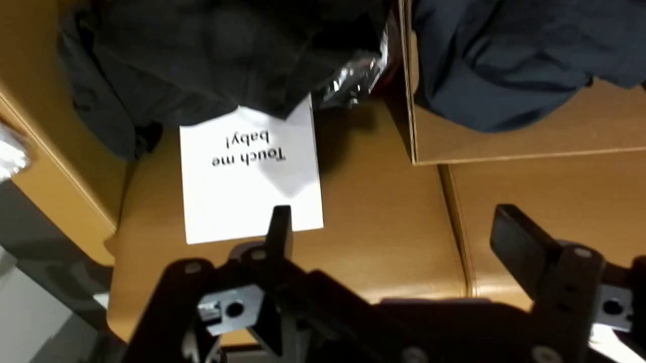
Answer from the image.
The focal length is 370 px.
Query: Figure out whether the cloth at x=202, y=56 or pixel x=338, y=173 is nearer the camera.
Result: the cloth at x=202, y=56
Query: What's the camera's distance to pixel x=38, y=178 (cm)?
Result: 57.9 centimeters
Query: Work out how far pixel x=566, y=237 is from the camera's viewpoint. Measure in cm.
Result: 56.2 centimeters
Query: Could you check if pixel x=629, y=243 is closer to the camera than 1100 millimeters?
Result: yep
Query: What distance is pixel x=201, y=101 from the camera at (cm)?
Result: 60.8 centimeters
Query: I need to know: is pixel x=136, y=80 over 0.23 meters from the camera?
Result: yep
